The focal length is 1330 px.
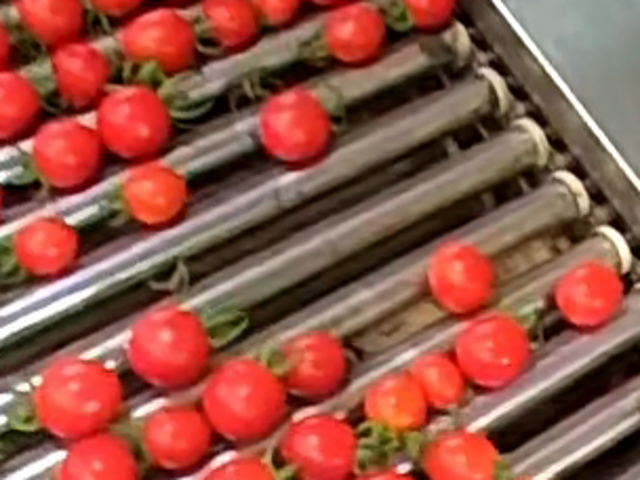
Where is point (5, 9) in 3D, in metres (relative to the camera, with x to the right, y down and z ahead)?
(-0.133, -0.097, 0.568)

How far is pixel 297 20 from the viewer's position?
1.943 feet

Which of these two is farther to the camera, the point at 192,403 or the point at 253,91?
the point at 253,91

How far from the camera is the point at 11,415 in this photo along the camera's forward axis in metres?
0.497

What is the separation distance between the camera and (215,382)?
0.506 m

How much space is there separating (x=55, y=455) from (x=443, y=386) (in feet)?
0.500

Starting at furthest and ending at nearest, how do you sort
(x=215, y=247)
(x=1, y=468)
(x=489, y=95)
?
(x=489, y=95)
(x=215, y=247)
(x=1, y=468)

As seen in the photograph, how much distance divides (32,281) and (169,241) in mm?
55

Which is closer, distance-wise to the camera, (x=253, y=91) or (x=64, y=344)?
(x=64, y=344)

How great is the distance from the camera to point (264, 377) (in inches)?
19.83

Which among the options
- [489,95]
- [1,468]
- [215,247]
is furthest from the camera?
[489,95]

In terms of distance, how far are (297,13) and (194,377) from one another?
0.587 ft

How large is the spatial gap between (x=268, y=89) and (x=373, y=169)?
0.189 ft

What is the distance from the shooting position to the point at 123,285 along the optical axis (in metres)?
0.531

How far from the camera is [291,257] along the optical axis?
1.816 feet

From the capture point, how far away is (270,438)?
1.666 ft

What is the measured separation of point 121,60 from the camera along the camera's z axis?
56.4cm

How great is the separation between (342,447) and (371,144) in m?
0.148

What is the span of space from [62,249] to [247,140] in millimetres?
94

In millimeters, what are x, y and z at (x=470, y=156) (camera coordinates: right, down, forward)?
(68, -37, 594)

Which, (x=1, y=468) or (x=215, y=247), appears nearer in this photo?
(x=1, y=468)

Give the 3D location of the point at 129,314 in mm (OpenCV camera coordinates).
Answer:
(-75, 30, 530)

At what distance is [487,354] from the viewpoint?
0.530 m
